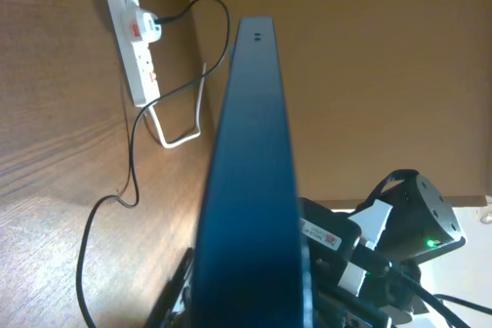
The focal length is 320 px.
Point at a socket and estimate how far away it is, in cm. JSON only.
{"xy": [138, 30], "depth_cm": 48.5}
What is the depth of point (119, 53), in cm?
51.3
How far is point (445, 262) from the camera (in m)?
2.570
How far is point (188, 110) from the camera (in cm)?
77.5
